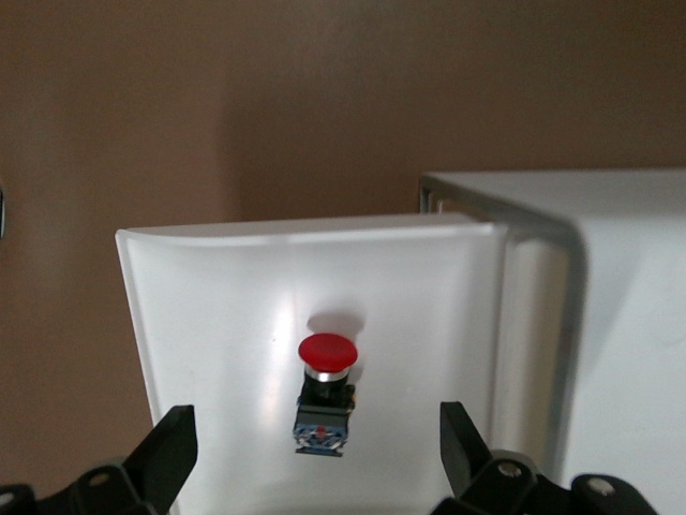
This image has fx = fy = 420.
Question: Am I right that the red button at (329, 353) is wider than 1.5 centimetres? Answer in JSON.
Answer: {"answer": true}

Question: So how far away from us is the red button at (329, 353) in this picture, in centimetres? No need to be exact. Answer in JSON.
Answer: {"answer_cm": 27}

